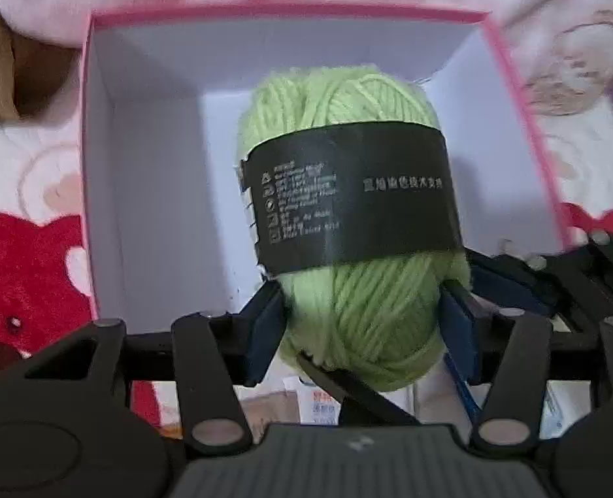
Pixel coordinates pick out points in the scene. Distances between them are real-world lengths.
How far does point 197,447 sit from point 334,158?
9.4cm

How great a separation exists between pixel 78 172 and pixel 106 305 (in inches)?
5.43

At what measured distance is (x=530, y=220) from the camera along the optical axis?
320 mm

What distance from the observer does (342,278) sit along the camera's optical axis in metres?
0.137

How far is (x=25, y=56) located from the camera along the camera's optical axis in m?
0.293

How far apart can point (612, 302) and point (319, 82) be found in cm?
12.4

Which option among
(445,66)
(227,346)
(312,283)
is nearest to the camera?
(227,346)

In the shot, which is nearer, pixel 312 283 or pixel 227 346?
pixel 227 346

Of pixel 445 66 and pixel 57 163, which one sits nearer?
pixel 57 163

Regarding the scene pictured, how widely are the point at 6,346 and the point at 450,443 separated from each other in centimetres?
31.9

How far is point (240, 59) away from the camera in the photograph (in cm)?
32.2

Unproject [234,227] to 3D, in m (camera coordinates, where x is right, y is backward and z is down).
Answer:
(-0.051, -0.347, -0.015)

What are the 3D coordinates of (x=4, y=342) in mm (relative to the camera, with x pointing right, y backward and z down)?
(-207, -284, 71)

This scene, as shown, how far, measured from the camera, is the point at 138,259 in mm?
323

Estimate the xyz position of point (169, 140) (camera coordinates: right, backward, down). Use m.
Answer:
(-0.103, -0.348, -0.078)

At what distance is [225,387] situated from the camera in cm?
7.7

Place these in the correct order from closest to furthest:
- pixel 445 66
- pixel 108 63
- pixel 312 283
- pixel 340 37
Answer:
1. pixel 312 283
2. pixel 108 63
3. pixel 340 37
4. pixel 445 66

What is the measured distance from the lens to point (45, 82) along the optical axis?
0.321 m

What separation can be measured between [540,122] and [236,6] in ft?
1.098

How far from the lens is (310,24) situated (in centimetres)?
29.5

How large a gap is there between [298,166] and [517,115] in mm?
240

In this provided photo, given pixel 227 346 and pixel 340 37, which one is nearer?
pixel 227 346

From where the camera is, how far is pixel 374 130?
138 millimetres
